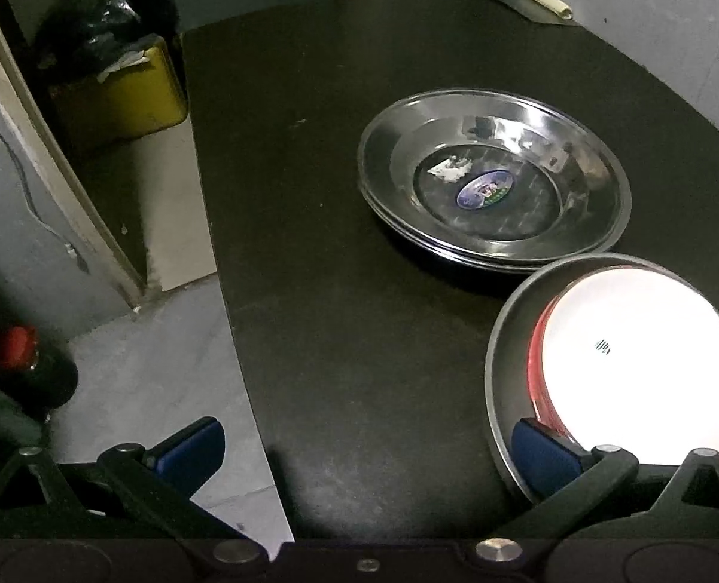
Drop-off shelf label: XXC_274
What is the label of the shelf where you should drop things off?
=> XXC_274
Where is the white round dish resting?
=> The white dish is in a wide grey metal pan or bowl.
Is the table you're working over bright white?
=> No, it's black.
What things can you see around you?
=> Metal plates, a white dish, a table, a yellow container and a red-topped jar or bottle.
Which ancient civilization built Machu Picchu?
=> The Inca.
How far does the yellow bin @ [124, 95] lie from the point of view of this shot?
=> about 139.7cm
